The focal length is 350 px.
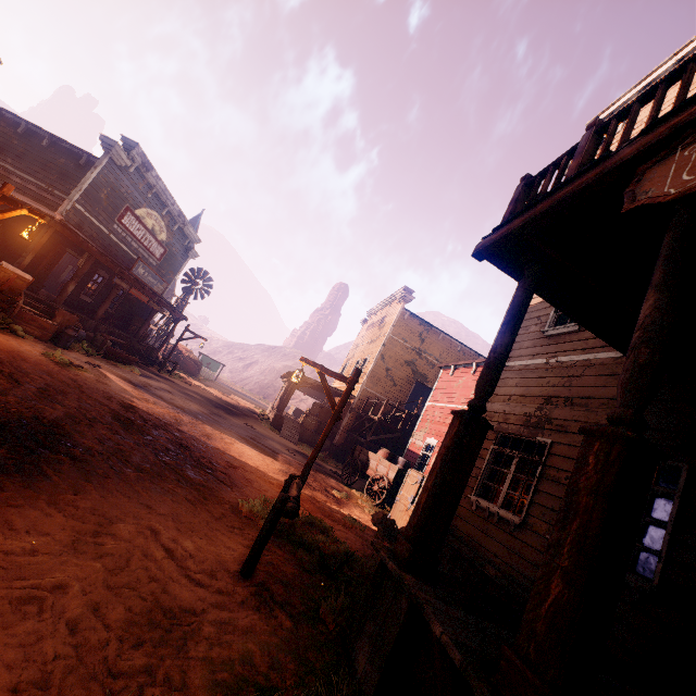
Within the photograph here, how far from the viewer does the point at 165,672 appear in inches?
88.3

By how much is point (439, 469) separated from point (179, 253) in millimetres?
24661

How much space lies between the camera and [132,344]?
19469 millimetres

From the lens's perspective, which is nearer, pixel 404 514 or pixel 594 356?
pixel 594 356

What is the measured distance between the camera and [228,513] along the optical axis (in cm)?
525

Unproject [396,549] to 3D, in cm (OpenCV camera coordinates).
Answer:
(50, 207, 357)

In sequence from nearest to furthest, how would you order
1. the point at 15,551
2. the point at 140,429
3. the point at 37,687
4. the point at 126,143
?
1. the point at 37,687
2. the point at 15,551
3. the point at 140,429
4. the point at 126,143

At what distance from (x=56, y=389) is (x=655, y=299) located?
9178 millimetres

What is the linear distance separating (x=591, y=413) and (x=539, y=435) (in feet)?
3.24

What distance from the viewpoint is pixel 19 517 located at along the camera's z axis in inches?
115

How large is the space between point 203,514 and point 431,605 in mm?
3343

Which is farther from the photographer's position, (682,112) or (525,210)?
(525,210)

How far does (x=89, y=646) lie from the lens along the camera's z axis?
2.16m

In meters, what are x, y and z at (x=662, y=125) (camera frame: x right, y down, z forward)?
(2.25, -1.59, 2.48)

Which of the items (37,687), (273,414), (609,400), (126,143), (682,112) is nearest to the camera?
(37,687)

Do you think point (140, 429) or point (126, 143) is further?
point (126, 143)

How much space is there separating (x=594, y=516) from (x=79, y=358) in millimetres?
13906

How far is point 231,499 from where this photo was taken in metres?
5.90

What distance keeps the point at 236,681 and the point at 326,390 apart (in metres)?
6.50

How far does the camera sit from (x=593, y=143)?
3623mm

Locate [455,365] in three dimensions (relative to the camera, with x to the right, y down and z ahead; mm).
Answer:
(5194, 870, 16875)

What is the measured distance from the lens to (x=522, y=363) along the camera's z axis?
7.82m

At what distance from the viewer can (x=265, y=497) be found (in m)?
7.03
